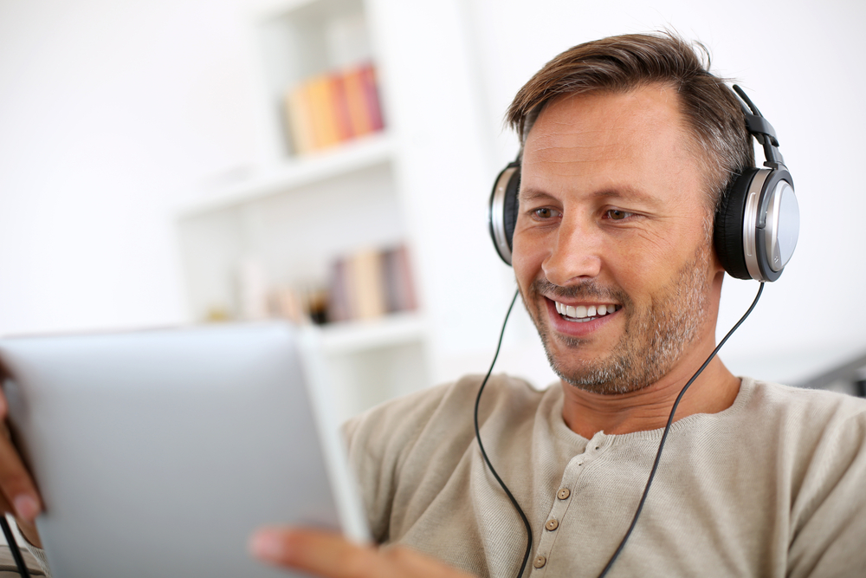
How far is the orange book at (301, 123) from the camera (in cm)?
229.5
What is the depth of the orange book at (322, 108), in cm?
225.4
